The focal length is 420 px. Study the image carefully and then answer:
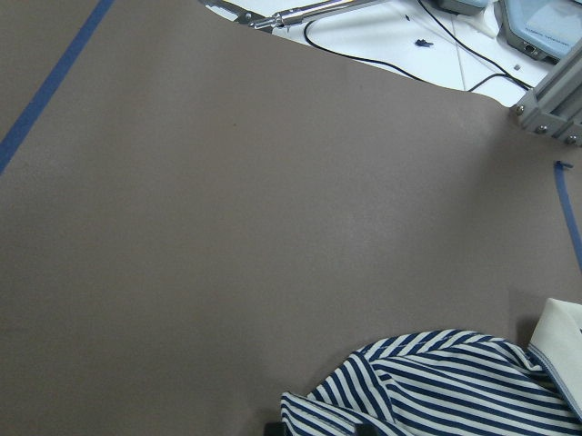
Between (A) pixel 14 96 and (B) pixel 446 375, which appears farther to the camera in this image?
(A) pixel 14 96

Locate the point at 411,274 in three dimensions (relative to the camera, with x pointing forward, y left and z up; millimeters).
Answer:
(271, -77, -35)

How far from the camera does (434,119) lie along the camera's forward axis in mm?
363

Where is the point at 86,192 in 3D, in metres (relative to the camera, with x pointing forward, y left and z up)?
(0.242, 0.117, 0.016)

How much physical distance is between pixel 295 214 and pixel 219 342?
0.311ft

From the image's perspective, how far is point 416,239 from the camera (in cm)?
28.8

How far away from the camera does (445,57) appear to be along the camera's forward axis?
62.3cm

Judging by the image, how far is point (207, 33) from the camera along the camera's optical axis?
343 mm

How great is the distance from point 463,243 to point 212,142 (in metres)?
0.19

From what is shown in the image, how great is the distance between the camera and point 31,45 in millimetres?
288

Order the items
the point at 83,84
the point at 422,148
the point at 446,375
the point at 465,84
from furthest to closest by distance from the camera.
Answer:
the point at 465,84 > the point at 422,148 > the point at 83,84 > the point at 446,375

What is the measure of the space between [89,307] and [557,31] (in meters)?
0.82

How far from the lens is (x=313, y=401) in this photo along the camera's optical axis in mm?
204

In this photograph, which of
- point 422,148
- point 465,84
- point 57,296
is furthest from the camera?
point 465,84

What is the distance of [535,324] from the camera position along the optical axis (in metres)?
0.28

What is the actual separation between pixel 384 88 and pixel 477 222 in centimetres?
14.0

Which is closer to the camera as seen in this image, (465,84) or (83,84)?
(83,84)

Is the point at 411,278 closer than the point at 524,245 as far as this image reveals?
Yes

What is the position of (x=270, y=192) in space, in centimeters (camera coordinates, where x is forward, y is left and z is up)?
(27.7, 1.4, 1.9)

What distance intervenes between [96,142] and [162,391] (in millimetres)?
156

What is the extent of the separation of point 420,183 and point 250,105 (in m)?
0.14

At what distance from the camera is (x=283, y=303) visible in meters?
0.24

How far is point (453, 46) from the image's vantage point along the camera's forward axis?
0.65 metres
